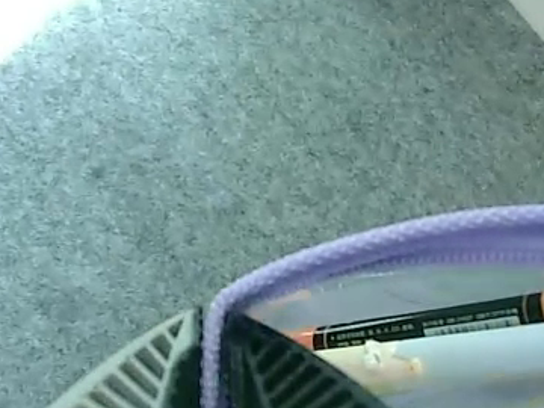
> What's the distance to the point at (11,37) from the camera position?
(a) 0.569 metres (b) 0.336 metres
b
> Find the distance between the point at (286,112) and the camera.
(a) 0.767 metres (b) 0.188 metres (c) 0.380 metres
c
> Can you tell how far the white pen @ (535,346) is from the camera?
(a) 0.149 metres (b) 0.075 metres
a
> Is the point at (503,191) less than 0.6 metres away from where the picture was taken?
(a) Yes (b) No
a
> Distance of the point at (218,29) from the lens?
(a) 0.387 metres (b) 0.197 metres
a
> Tell me the distance from the viewpoint to the point at (65,372).
(a) 0.280 metres (b) 0.518 metres
a
> The point at (26,14) is less than 0.7 metres from camera, true?
(a) Yes (b) No
a
> What's the range from the camera to the point at (491,153)?
(a) 0.093 metres (b) 0.199 metres (c) 0.426 metres
c
